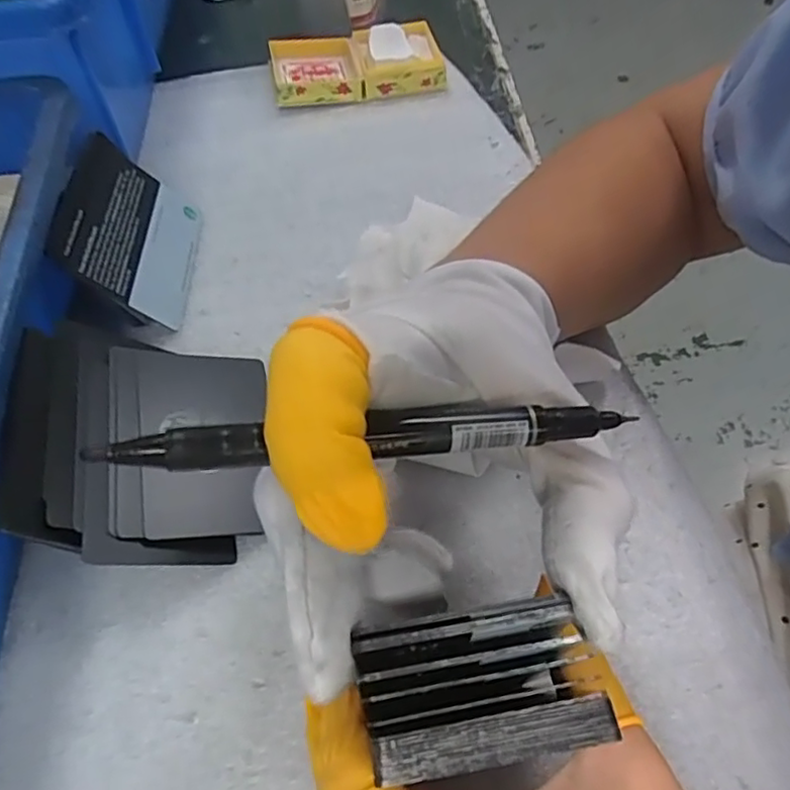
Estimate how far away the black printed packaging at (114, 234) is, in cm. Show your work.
Edges: (59, 199), (189, 286)
Physical span ≈ 7.5 cm
Apparent span = √((189 − 59)² + (286 − 199)²) = 156 px
Focal length ≈ 630 px
Depth = focal length × physical span ÷ apparent span = 630 × 7.5 ÷ 156 = 30.3 cm
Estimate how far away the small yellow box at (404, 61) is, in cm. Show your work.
Edges: (356, 61), (445, 61)
Physical span ≈ 5.9 cm
Apparent span = 445 − 356 = 89 px
Depth = focal length × physical span ÷ apparent span = 630 × 5.9 ÷ 89 = 41.8 cm
